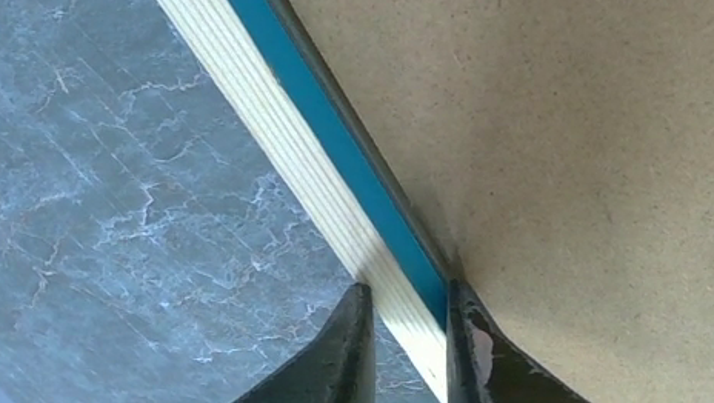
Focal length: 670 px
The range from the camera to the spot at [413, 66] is 13 centimeters.
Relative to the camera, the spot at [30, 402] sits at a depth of 42 centimeters.
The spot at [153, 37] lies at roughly 16 centimeters from the camera.
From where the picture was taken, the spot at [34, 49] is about 18 centimeters away.
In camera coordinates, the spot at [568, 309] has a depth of 15 centimeters.
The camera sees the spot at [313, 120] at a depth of 14 centimeters.
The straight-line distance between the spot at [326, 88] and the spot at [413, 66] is 2 centimeters.
